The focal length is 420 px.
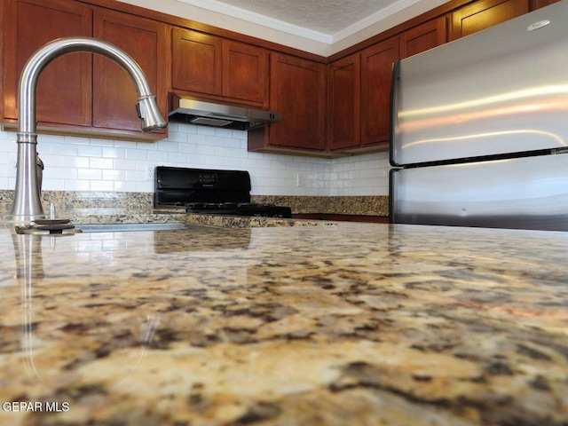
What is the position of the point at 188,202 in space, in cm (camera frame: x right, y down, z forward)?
(-74, -8, 325)

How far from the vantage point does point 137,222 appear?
1.68 m

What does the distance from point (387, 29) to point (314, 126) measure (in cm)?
93

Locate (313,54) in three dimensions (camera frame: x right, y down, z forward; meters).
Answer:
(0.25, -1.35, 3.57)

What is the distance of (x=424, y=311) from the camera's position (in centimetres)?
23

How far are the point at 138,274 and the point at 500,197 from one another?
2.14 metres

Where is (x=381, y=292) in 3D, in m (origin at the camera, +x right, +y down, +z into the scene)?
(0.06, 0.05, 0.28)

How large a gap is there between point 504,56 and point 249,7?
6.60 feet

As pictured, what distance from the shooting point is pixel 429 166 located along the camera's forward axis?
245 cm

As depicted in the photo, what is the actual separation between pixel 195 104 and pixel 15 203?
5.91ft

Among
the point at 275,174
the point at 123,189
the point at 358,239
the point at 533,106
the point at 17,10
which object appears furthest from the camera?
the point at 275,174

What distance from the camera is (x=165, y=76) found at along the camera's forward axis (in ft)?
9.42

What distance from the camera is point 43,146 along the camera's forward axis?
2783 millimetres

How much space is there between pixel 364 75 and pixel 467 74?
1.16m

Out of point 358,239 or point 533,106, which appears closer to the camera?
point 358,239

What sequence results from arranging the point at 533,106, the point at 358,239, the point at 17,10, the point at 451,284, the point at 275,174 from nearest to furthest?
the point at 451,284
the point at 358,239
the point at 533,106
the point at 17,10
the point at 275,174

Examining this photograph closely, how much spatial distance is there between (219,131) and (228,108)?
559 mm

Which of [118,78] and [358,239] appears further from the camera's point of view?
[118,78]

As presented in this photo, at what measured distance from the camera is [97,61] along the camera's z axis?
264 centimetres

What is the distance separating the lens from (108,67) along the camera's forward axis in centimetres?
268

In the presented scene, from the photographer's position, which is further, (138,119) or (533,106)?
(138,119)

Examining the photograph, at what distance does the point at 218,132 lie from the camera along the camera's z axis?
11.3 ft

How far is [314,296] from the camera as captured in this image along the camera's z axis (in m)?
0.26
